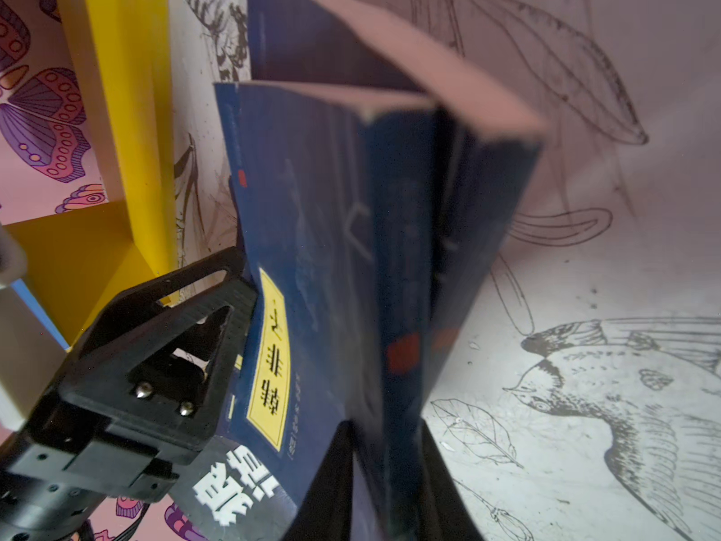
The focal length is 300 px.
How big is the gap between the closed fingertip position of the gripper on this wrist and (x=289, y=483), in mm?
100

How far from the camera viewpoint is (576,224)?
0.299ft

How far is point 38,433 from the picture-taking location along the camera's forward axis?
0.134 meters

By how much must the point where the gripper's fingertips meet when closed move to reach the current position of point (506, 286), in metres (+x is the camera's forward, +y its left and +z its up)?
(0.020, -0.052, 0.042)

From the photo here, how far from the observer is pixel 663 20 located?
0.064 metres

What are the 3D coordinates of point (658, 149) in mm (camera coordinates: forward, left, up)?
(72, -77, 29)

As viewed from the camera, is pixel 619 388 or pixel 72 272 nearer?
pixel 619 388

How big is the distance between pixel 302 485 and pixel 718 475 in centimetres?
16.0

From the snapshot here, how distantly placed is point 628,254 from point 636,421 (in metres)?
0.058

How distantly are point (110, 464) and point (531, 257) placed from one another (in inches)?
7.72

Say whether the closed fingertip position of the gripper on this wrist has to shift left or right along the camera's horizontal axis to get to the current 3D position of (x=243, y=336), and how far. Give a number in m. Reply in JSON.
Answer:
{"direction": "left", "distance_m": 0.069}

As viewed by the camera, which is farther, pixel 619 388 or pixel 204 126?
pixel 204 126

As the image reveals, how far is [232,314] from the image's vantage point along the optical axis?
0.168 m

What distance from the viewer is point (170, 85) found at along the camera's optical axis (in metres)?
0.247

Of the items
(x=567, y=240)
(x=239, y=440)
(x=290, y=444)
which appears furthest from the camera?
(x=239, y=440)

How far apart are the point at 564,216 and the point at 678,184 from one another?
0.027m

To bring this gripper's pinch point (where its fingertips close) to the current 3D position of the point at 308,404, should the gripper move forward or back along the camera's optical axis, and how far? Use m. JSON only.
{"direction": "forward", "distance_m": 0.042}

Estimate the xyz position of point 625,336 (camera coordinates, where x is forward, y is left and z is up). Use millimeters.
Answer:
(93, -86, -20)

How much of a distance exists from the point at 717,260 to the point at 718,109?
3.5cm

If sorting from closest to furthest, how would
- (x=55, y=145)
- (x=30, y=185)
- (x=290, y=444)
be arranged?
(x=290, y=444)
(x=55, y=145)
(x=30, y=185)

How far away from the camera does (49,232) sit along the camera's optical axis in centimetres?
48.3

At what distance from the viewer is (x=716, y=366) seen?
8.0 cm

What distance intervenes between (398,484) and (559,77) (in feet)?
0.360

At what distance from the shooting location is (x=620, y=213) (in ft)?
0.272

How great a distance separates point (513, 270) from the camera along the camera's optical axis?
0.364 ft

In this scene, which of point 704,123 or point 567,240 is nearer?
point 704,123

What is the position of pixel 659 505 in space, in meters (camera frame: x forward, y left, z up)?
(0.106, -0.109, -0.080)
